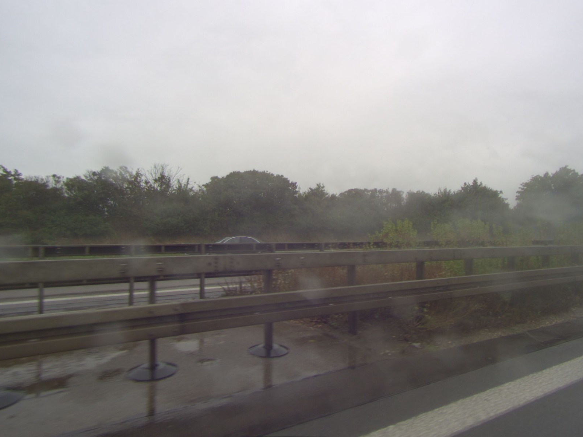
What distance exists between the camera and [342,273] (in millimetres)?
6027

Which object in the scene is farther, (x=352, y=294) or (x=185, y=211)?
(x=185, y=211)

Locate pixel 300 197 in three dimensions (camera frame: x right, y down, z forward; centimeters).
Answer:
(86, -198, 3526)

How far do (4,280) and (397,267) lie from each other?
5.56 meters

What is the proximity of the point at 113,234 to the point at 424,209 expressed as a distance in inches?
1397

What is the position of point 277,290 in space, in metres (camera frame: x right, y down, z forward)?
(-0.27, 1.33, 6.86)

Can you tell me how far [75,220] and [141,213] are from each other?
4386mm

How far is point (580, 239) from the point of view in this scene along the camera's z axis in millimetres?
9253

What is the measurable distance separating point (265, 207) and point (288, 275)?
2597 centimetres

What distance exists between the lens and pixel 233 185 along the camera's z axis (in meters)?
31.7

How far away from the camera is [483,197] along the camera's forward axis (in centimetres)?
4950

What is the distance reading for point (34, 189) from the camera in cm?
2468

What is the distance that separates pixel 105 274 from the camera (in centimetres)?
325

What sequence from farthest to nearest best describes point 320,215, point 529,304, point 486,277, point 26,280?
point 320,215
point 529,304
point 486,277
point 26,280

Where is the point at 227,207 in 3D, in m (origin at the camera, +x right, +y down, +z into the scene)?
(-5.58, -0.91, 30.90)

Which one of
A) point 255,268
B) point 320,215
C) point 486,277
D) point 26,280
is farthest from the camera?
point 320,215

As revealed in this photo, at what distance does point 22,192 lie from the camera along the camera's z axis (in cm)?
2387

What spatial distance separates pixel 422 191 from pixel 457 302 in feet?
141

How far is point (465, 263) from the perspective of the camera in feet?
25.3

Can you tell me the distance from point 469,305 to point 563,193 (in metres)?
73.1

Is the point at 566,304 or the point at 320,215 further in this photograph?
the point at 320,215

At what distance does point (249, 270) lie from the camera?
4.03 m

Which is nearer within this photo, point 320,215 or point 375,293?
point 375,293
